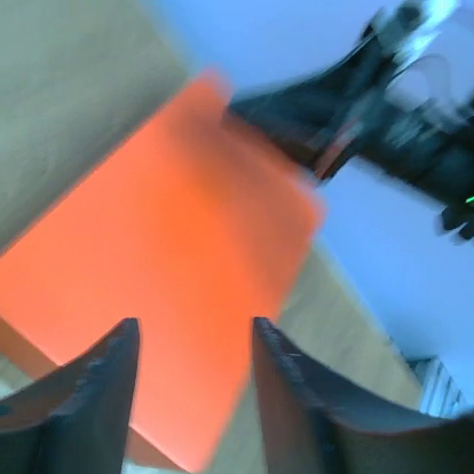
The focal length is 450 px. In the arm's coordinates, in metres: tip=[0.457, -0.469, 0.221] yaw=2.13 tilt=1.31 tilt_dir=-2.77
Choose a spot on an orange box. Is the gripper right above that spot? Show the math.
Orange box: at (183, 236)
Where the gripper would land: (11, 391)
Offset right in the picture ≈ 0.099 m
Offset up in the picture ≈ 0.124 m
Picture right, in the arm's axes = (cos(yaw), sin(yaw)) = (cos(2.13), sin(2.13)) = (-0.531, 0.848)
Picture up, in the arm's axes = (-sin(yaw), cos(yaw)) = (-0.848, -0.531)
Move = offset right × picture right + offset up × picture up = 0.099 × (-0.531, 0.848) + 0.124 × (-0.848, -0.531) = (-0.158, 0.018) m
Target = tip + move = (0.457, -0.469) + (-0.158, 0.018) = (0.299, -0.451) m
Distance to move = √((-0.158)² + 0.018²) = 0.159 m
Lined up (within 0.02 m)? 0.159 ≥ 0.02, so no
